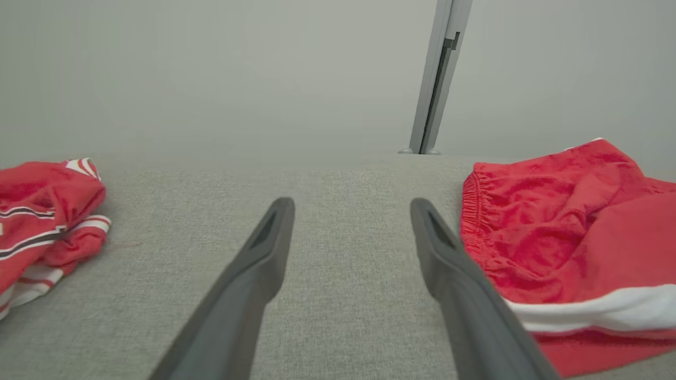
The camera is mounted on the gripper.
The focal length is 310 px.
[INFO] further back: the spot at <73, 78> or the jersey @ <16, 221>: the spot at <73, 78>
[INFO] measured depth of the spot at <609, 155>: 332 millimetres
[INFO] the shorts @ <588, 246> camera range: 200 millimetres
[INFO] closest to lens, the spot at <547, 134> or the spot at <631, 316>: the spot at <631, 316>
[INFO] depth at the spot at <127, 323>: 192 millimetres
